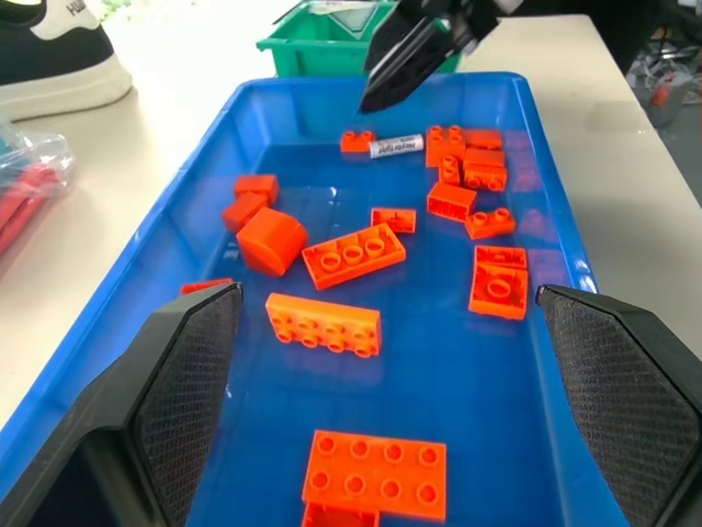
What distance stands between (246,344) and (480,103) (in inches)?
9.93

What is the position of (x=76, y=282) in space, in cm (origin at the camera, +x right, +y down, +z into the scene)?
(-19.3, 1.1, 30.0)

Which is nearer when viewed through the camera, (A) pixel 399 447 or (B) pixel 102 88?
(A) pixel 399 447

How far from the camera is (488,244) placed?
10.92 inches

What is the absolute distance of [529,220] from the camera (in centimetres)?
25.5

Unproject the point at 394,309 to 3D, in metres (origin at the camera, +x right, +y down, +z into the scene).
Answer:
(0.025, 0.025, 0.252)

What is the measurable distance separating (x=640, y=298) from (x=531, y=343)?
7.5cm

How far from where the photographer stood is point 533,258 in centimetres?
24.4

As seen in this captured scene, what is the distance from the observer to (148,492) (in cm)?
6.0

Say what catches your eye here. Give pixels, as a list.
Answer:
- dark-green bin (319, 37)

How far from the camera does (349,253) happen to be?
0.883ft

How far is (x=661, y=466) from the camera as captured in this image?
0.06 m

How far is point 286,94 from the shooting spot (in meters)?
0.35

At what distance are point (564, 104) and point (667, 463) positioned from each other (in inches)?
16.79

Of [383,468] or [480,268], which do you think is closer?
[383,468]

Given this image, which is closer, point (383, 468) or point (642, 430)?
point (642, 430)

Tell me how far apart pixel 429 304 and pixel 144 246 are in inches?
6.28

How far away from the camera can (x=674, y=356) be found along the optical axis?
2.59 inches
